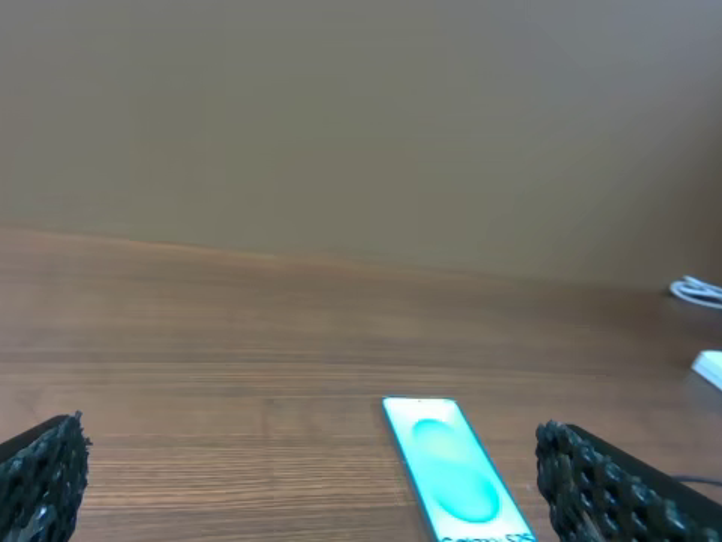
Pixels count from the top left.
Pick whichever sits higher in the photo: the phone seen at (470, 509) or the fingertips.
the fingertips
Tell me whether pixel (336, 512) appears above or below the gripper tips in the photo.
below
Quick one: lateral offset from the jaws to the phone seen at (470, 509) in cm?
right: 10 cm
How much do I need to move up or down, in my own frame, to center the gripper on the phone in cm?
down: 21 cm
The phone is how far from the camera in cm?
33 cm
